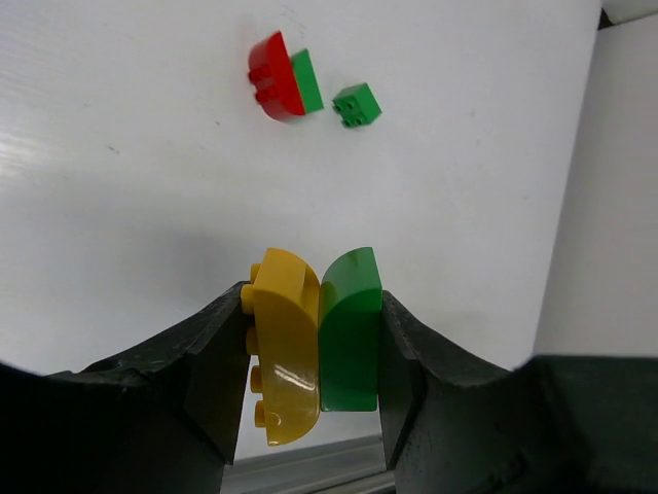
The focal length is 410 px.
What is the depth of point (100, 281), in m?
0.275
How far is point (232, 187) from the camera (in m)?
0.324
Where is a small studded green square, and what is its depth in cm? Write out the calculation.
Position in the image: (357, 106)
Endpoints: (346, 87), (365, 125)
Span in pixels = √((365 - 346)² + (125 - 87)²) = 42 px
Physical span ≈ 3.8 cm
Distance from the camera = focal length · physical span / span in pixels = 410 · 3.8 / 42 = 37.1 cm
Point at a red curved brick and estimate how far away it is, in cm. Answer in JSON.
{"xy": [272, 75], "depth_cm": 29.9}
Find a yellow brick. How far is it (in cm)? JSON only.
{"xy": [283, 351], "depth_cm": 12.7}
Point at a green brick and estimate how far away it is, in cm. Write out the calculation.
Position in the image: (352, 329)
Endpoints: (346, 411), (353, 250)
Span in pixels = √((353 - 346)² + (411 - 250)²) = 161 px
Physical span ≈ 5.4 cm
Distance from the camera = focal length · physical span / span in pixels = 410 · 5.4 / 161 = 13.8 cm
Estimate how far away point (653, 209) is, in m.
0.616
